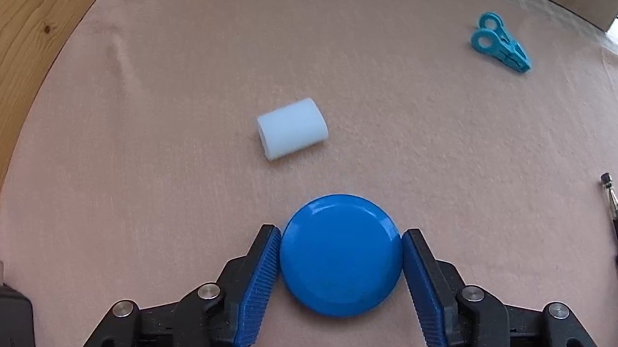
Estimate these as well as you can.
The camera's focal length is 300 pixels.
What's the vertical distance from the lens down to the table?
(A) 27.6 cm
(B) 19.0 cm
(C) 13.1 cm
(C)
